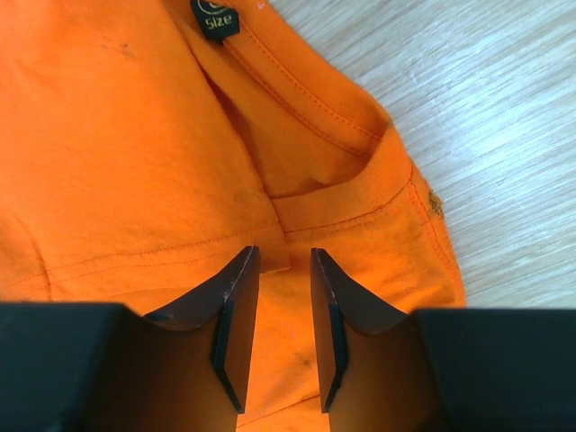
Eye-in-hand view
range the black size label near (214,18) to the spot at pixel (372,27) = 2.3in
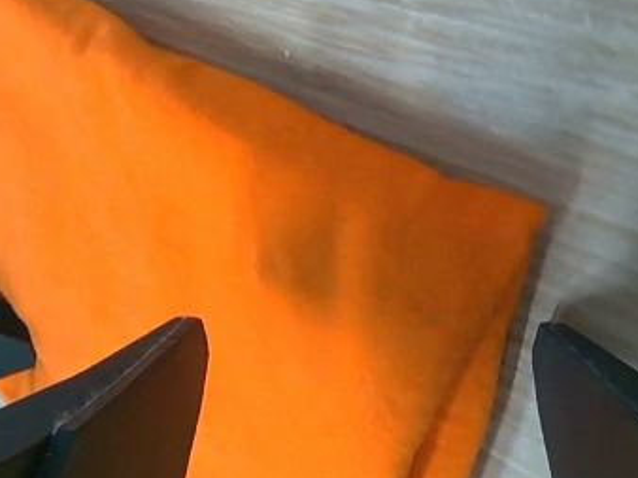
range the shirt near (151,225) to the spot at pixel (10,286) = 4.3in
